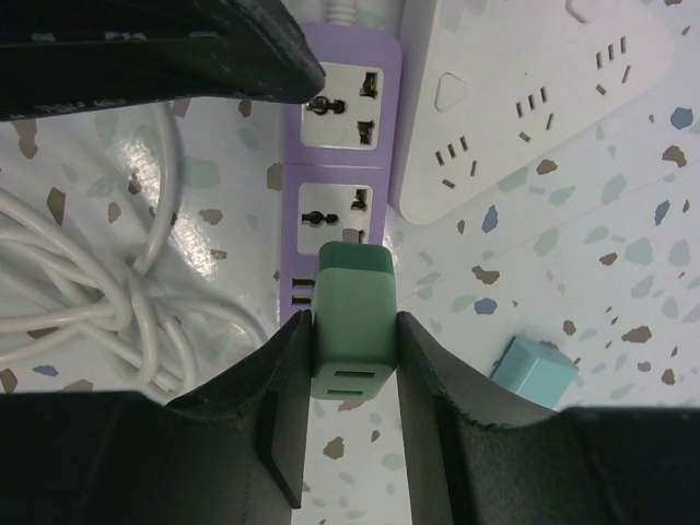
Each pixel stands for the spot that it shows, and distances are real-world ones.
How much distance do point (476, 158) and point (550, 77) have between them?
46mm

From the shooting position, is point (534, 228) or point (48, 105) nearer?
point (48, 105)

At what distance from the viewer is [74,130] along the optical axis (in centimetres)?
19.1

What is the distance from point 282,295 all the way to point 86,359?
0.120 metres

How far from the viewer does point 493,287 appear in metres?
0.267

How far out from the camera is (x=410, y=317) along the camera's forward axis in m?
0.134

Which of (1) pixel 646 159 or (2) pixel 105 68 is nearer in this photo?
(2) pixel 105 68

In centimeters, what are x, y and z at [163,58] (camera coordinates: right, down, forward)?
(-3.9, -4.3, 8.6)

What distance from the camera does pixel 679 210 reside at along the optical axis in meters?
0.272

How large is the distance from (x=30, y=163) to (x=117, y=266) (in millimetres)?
59

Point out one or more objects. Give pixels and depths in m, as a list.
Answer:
- glossy purple power strip (334,166): 0.190 m
- boxy matte green plug (352,290): 0.139 m

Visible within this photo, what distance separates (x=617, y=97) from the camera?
0.664ft

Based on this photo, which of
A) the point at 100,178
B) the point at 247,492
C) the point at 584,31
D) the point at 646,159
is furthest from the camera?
the point at 646,159

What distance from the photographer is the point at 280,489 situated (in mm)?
90

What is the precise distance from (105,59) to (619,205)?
27.6 cm

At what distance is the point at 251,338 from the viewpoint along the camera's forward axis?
0.245 meters

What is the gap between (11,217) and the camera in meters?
0.188

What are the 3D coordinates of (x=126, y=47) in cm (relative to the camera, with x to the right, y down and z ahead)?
(-4.3, -4.1, 7.9)
